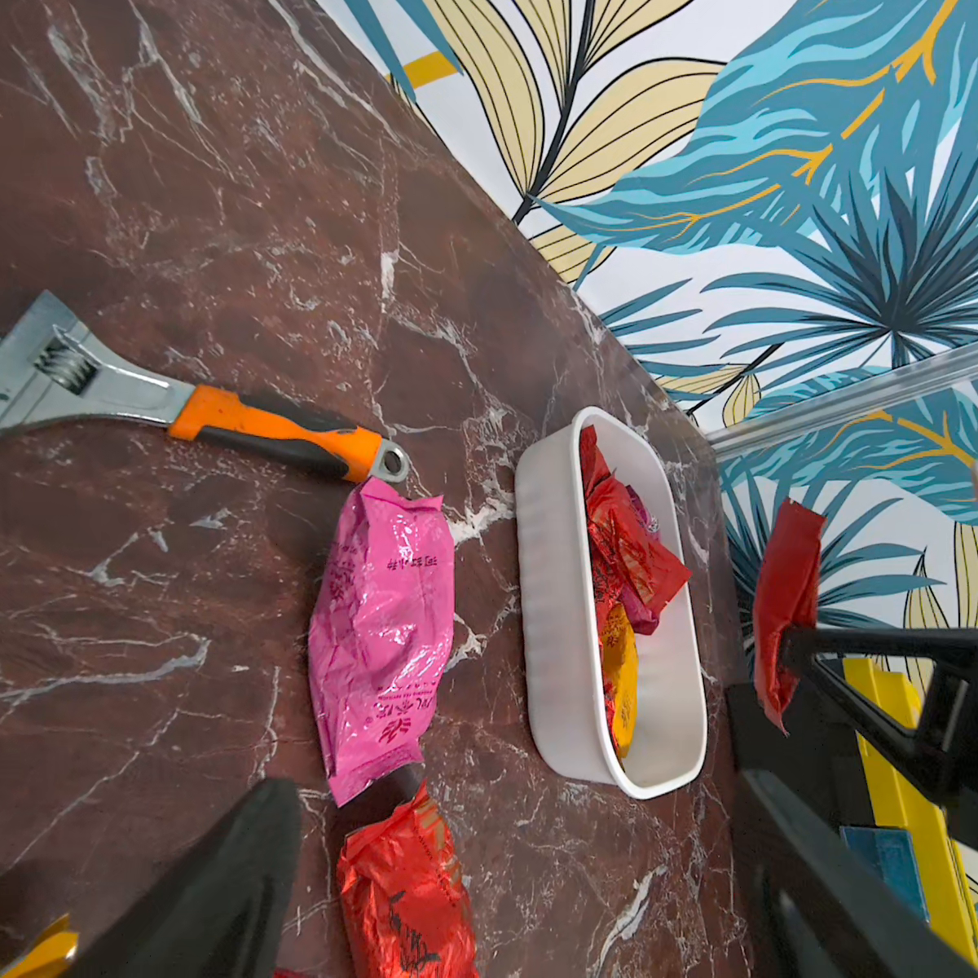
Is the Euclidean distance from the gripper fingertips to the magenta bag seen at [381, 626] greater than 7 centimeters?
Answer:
Yes
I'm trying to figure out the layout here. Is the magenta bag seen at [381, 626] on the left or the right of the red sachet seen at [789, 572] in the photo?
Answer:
Left
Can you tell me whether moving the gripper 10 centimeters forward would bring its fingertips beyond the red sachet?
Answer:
No
